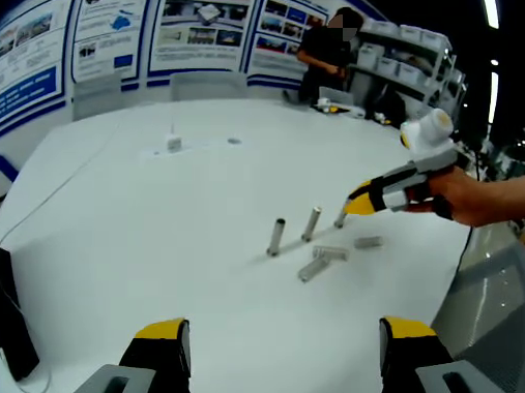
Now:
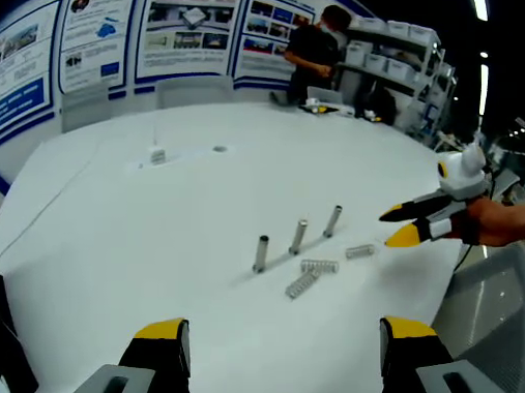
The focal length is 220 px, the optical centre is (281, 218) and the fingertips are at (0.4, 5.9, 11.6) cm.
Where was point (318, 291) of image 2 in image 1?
[328, 277]
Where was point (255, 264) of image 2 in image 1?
[269, 247]
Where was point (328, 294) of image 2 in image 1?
[339, 281]
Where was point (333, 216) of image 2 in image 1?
[344, 208]
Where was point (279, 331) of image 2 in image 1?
[290, 314]
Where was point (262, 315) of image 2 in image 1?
[274, 298]
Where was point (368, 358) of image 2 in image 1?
[370, 354]
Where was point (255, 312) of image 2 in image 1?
[267, 294]
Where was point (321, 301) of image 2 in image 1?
[331, 288]
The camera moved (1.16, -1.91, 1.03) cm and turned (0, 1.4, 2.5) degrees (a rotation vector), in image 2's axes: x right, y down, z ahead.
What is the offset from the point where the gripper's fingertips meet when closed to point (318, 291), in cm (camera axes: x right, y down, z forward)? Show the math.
Same point in image 1: (328, 277)
Lens distortion: too large to triangulate
Depth ≈ 27.1 cm
Right of the camera ≈ 4.8 cm
Down from the camera ≈ 9.4 cm
From the fingertips = (right, down, depth) - fingertips = (4.8, 9.4, 27.1) - (0.4, 5.9, 11.6) = (4.4, 3.5, 15.5) cm
Is that point where the fingertips would close? no
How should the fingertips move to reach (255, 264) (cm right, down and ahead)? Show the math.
Same point in image 1: (269, 247)
Lens distortion: small
With the camera's turn undone = (269, 247) rotated by (0, -1.4, -2.5) degrees = (265, 248)
Shift in y = 248 - 264 = -16 px
Pixels from centre = 248 - 218 = 30 px
Depth = (focal length × move down - pixels from centre × move ahead) / shift = (220 × (-1.91) - 30 × 1.03) / (-16) = (-420.2 - 30.9) / (-16) = -451.1 / (-16) = 28.2 cm
Right of the camera = (x - centre x) × depth / focal length = (255 - 281) × 28.2 / 220 = -3.3 cm
Down from the camera = (y - centre y) × depth / focal length = (264 - 218) × 28.2 / 220 = 5.9 cm
From the fingertips = (right, down, depth) - fingertips = (-3.3, 5.9, 28.2) - (0.4, 5.9, 11.6) = (-3.7, 0.0, 16.6) cm
Is that point where the fingertips would close? no
